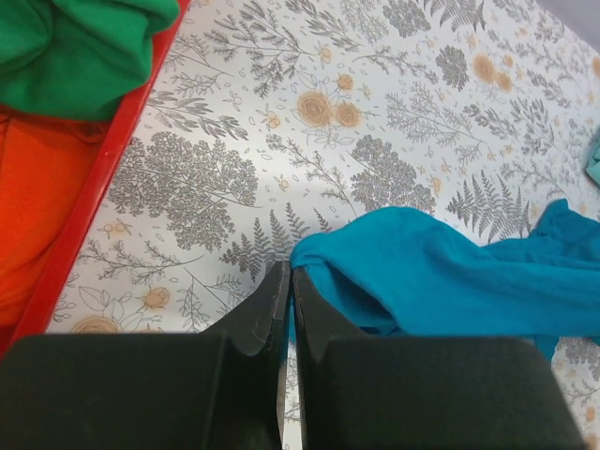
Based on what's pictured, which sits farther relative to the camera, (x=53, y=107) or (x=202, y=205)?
(x=202, y=205)

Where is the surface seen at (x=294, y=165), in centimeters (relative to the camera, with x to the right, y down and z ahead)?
(0.2, -6.5, 37.9)

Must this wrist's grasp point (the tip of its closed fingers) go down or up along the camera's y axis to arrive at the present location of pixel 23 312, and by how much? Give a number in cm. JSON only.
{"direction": "down", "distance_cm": 3.8}

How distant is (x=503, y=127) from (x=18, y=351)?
60.0cm

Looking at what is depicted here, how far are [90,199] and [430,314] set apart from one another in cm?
30.8

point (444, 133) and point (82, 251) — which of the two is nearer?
point (82, 251)

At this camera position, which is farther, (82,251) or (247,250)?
(247,250)

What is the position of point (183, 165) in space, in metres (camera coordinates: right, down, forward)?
(-0.100, -0.057, 0.335)

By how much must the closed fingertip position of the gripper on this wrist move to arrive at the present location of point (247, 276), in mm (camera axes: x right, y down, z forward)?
(-41, 27, 197)

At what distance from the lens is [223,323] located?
0.085 metres

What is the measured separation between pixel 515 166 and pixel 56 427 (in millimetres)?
597

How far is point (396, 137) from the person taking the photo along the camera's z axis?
1.430 feet

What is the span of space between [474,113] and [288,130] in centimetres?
28.1

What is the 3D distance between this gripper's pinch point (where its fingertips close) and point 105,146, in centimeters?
16.7

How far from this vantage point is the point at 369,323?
1.073 feet

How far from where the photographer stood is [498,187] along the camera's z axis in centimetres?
49.5

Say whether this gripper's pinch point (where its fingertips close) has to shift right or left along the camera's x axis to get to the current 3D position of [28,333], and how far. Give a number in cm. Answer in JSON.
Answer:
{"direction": "left", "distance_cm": 15.6}

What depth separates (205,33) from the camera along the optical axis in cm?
35.9

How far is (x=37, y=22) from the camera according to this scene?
0.223 m

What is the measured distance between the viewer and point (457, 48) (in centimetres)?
49.5

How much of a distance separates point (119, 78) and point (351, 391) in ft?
0.858

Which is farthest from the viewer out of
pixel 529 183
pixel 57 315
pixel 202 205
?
pixel 529 183

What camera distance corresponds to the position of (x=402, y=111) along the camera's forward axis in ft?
1.458

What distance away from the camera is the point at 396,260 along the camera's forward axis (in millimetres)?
345

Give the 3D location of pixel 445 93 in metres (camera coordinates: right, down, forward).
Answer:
(0.200, -0.177, 0.477)

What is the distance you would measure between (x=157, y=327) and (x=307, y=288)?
240 mm

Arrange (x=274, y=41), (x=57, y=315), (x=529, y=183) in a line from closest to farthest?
(x=57, y=315), (x=274, y=41), (x=529, y=183)
